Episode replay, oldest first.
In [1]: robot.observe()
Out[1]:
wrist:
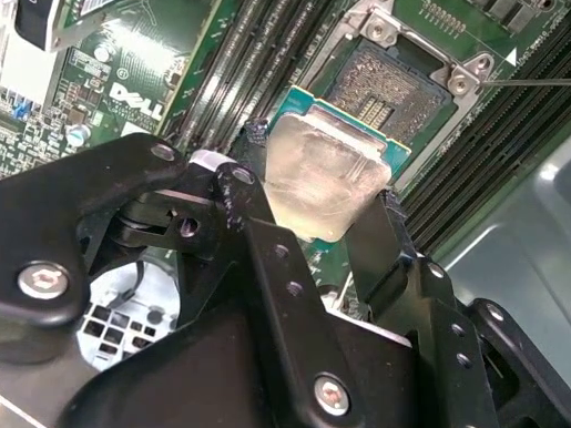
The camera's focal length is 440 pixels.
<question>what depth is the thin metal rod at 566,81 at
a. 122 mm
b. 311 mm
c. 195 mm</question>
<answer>c.</answer>
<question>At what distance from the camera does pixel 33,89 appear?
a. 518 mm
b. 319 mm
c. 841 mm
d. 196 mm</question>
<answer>d.</answer>
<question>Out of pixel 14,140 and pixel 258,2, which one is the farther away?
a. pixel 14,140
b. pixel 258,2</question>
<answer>a.</answer>
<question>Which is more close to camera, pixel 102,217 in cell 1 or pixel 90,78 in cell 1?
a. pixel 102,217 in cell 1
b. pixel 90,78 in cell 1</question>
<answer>a.</answer>
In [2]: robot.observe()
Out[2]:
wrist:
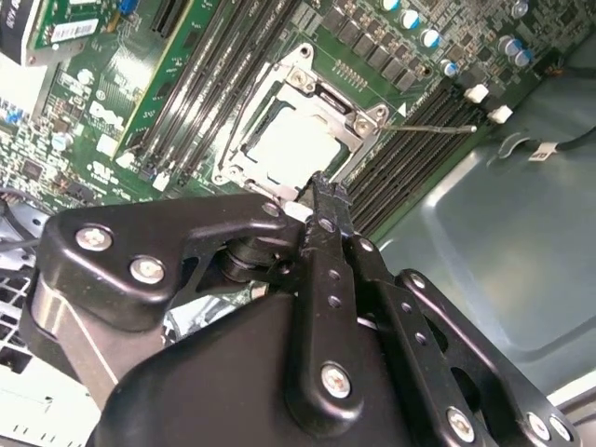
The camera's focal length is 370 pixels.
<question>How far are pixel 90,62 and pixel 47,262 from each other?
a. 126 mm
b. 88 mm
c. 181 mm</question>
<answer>c.</answer>
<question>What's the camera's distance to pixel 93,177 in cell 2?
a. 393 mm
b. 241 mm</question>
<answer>b.</answer>
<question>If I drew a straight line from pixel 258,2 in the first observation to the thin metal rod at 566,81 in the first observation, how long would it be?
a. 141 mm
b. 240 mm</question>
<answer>a.</answer>
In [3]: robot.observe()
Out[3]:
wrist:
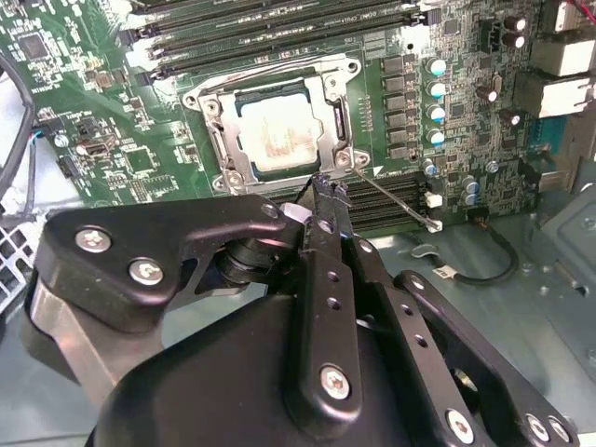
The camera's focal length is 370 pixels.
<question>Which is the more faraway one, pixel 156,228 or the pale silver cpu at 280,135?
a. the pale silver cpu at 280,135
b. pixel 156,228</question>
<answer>a.</answer>
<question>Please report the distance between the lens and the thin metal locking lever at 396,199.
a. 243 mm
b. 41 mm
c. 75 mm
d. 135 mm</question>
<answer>a.</answer>
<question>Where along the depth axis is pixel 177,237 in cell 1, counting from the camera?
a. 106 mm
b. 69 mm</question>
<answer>a.</answer>
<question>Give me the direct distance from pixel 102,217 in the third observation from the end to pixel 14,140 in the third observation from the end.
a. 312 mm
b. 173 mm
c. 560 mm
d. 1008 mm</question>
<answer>b.</answer>
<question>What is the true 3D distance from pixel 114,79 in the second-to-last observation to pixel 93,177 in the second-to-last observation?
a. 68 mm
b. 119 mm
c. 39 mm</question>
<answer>a.</answer>
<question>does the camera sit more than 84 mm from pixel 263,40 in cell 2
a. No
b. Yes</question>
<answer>b.</answer>
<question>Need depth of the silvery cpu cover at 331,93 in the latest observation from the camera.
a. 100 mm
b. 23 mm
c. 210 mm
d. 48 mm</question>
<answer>c.</answer>
